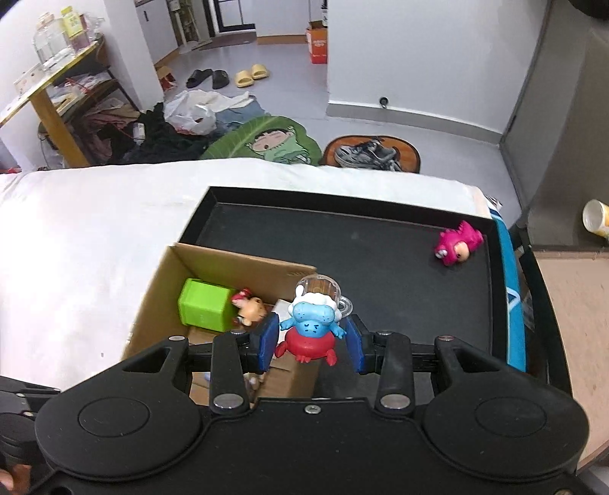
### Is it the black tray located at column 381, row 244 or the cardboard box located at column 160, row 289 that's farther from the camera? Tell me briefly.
The black tray, it's more distant.

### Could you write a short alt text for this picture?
A black gripper holds a small blue and red figurine above a table with a cardboard box and a dark tray.

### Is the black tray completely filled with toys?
No, most of the tray's surface is bare.

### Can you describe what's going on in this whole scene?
A two-fingered gripper is holding a small toy figure over a white-covered table, where an open box with a few toys sits beside a black tray holding a pink figure. Behind the table is a room with a pale floor, where shoes, slippers, mats and a pile of clothes and bags lie about. A wooden shelf with bottles on top stands on the left.

